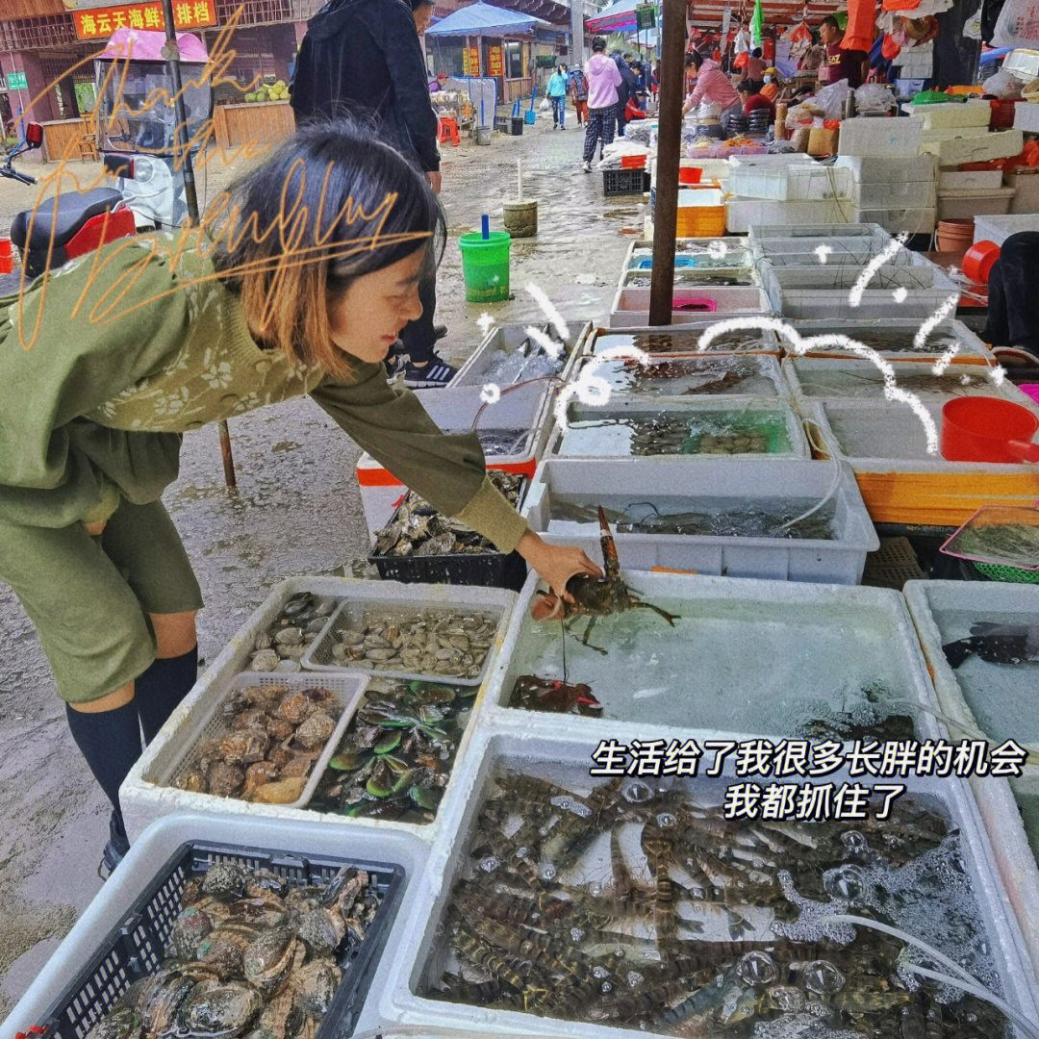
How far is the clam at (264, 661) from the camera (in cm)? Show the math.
Endpoints: (251, 659), (280, 659)
Actual size ≈ 6.9 cm
Size in pixels = 280 − 251 = 29 px
Focal length ≈ 830 px
Depth = focal length × actual size ÷ size in pixels = 830 × 6.9 ÷ 29 = 197.5 cm
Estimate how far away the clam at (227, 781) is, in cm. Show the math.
Endpoints: (206, 777), (244, 777)
Actual size ≈ 7.7 cm
Size in pixels = 244 − 206 = 38 px
Depth = focal length × actual size ÷ size in pixels = 830 × 7.7 ÷ 38 = 168.2 cm
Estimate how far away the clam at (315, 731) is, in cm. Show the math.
Endpoints: (300, 744), (330, 716)
Actual size ≈ 9.0 cm
Size in pixels = √((330 − 300)² + (744 − 716)²) = 41 px
Depth = focal length × actual size ÷ size in pixels = 830 × 9.0 ÷ 41 = 182.2 cm
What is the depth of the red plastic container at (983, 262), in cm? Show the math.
Endpoints: (988, 240), (971, 280)
Actual size ≈ 24.4 cm
Size in pixels = √((988 − 971)² + (280 − 240)²) = 43 px
Depth = focal length × actual size ÷ size in pixels = 830 × 24.4 ÷ 43 = 471.0 cm
